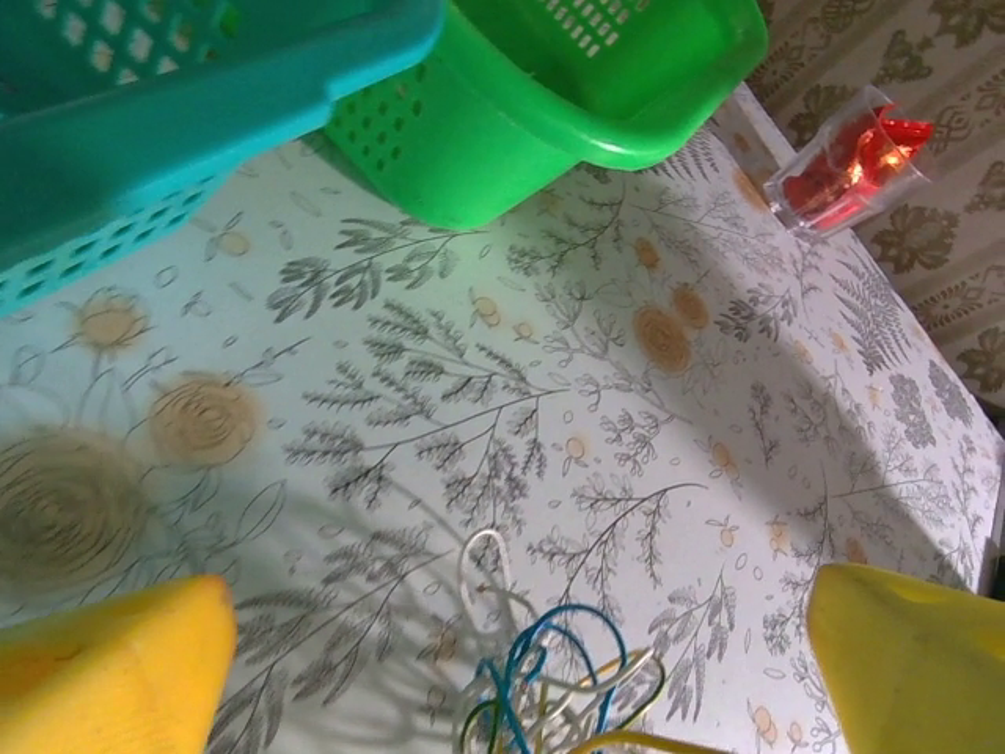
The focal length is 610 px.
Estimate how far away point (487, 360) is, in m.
0.245
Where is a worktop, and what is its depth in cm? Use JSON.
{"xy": [628, 362], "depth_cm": 29.4}
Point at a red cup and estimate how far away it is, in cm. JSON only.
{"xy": [848, 157], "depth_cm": 41.8}
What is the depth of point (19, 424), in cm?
15.2
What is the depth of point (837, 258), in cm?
50.0
